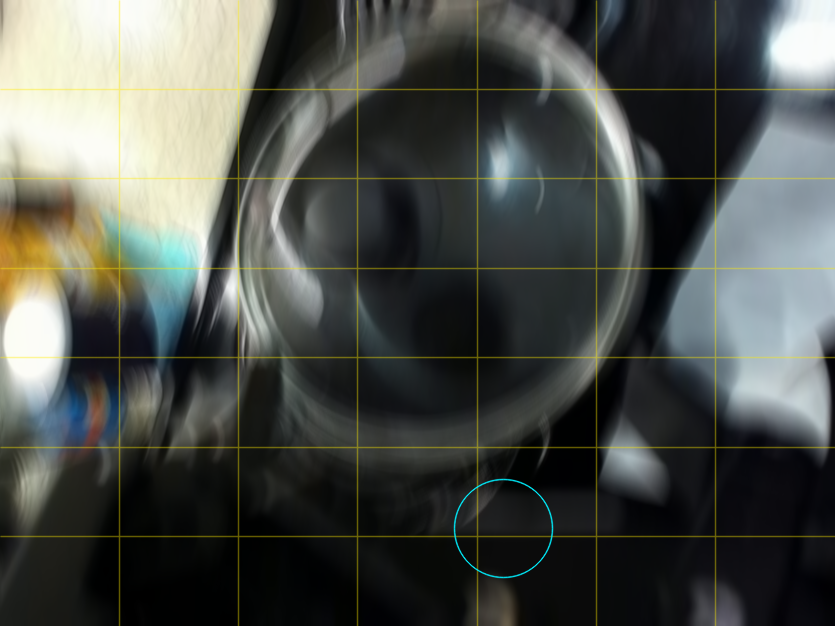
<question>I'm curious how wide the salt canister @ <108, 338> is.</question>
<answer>3.1 inches</answer>
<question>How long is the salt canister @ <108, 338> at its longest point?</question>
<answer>5.1 inches</answer>
